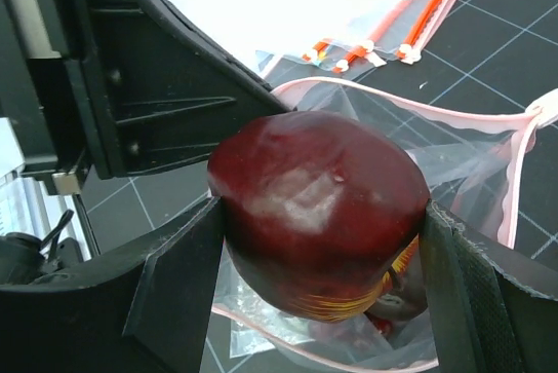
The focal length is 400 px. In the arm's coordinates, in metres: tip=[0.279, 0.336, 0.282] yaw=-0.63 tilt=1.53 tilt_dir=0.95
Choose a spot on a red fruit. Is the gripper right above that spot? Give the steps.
Red fruit: pixel (325, 198)
Spot straight below the gripper: (321, 213)
Gap right in the picture ≈ 0.008 m
Gap up in the picture ≈ -0.010 m (measured in the arm's xy plane; from this camera angle, the point appears above the landing spot)
Picture right, in the arm's axes = (cos(yaw), sin(yaw)) = (cos(-0.63), sin(-0.63)) = (0.808, -0.589)
Picture up, in the arm's axes = (-sin(yaw), cos(yaw)) = (0.589, 0.808)
Move = gap right × picture right + gap up × picture up = 0.008 × (0.808, -0.589) + (-0.010) × (0.589, 0.808) = (0.001, -0.013) m
Target = tip + move = (0.279, 0.336) + (0.001, -0.013) = (0.280, 0.323) m
Length of the move = √(0.001² + (-0.013)²) = 0.013 m
Lined up (within 0.02 m)? 0.013 < 0.02, so yes
